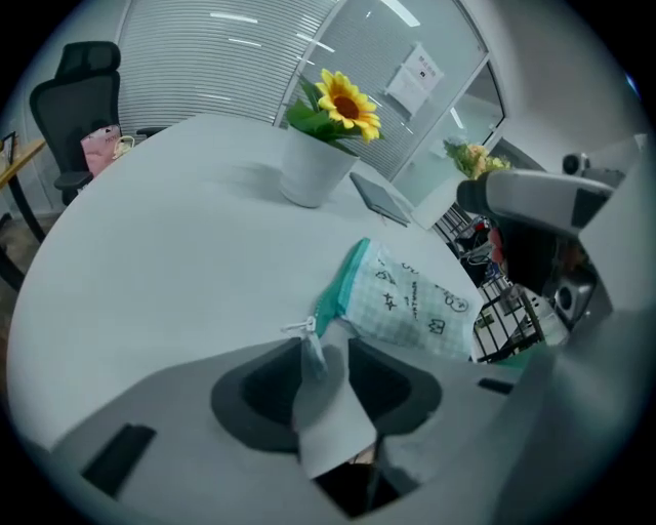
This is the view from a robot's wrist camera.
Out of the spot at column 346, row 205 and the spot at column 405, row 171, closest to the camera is the spot at column 346, row 205.
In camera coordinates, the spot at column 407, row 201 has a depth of 69.8 cm.
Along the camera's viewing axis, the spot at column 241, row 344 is 9.2 cm out.
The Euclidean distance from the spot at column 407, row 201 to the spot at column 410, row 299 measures 71.5 cm.
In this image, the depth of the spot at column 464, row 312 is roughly 11.6 cm.
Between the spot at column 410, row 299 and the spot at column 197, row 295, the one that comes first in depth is the spot at column 197, row 295.
